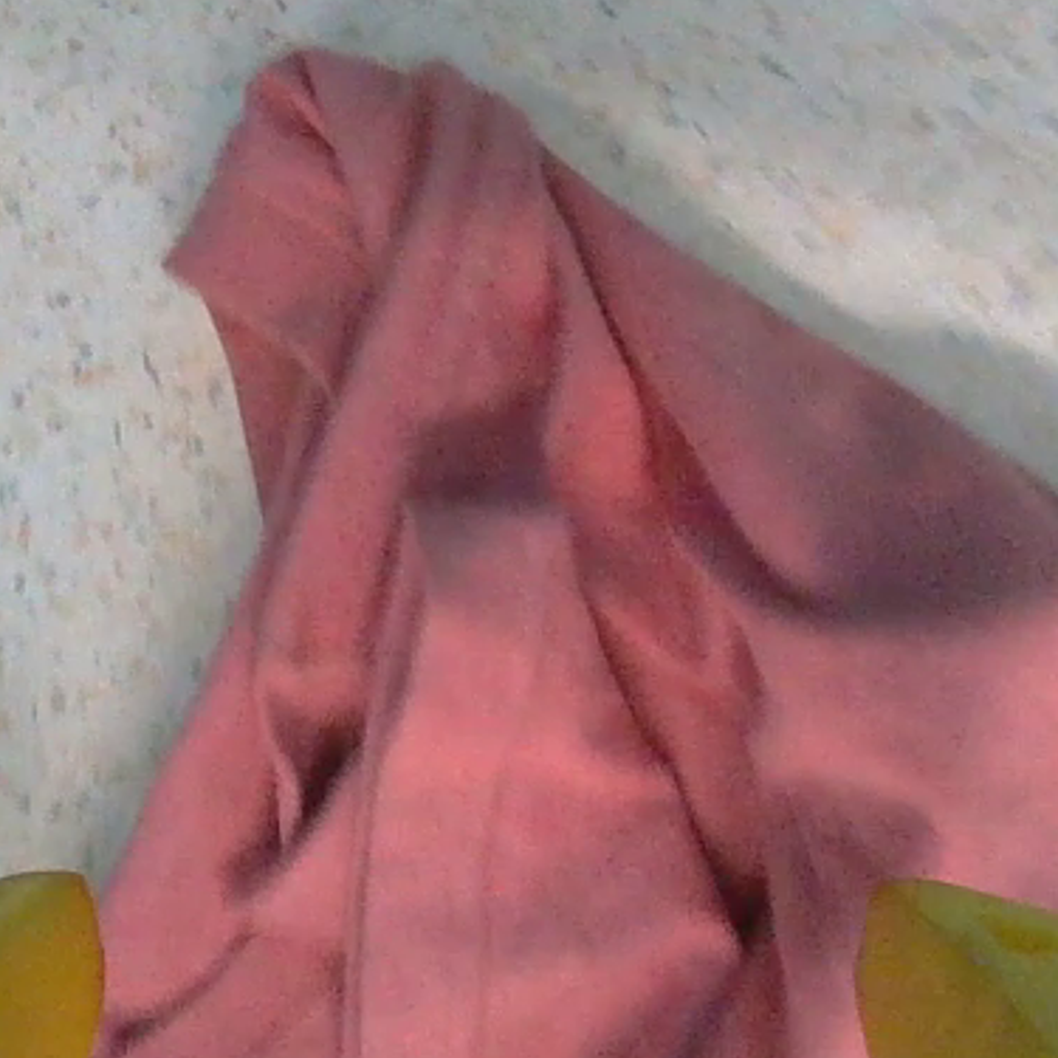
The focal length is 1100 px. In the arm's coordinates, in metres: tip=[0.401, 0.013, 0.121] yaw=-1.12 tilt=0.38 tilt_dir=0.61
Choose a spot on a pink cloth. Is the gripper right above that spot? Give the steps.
Pink cloth: at (644, 641)
Spot straight below the gripper: (509, 716)
Error right in the picture ≈ 0.020 m
Error up in the picture ≈ 0.010 m
Picture right, in the arm's axes = (cos(yaw), sin(yaw)) = (cos(-1.12), sin(-1.12)) = (0.436, -0.900)
Picture up, in the arm's axes = (-sin(yaw), cos(yaw)) = (0.900, 0.436)
Move = error right * picture right + error up * picture up = 0.020 * (0.436, -0.900) + 0.010 * (0.900, 0.436) = (0.018, -0.014) m
Target = tip + move = (0.401, 0.013) + (0.018, -0.014) = (0.419, -0.001) m
Length of the move = sqrt(0.018^2 + (-0.014)^2) = 0.023 m
Lined up (within 0.02 m)? 0.023 >= 0.02, so no
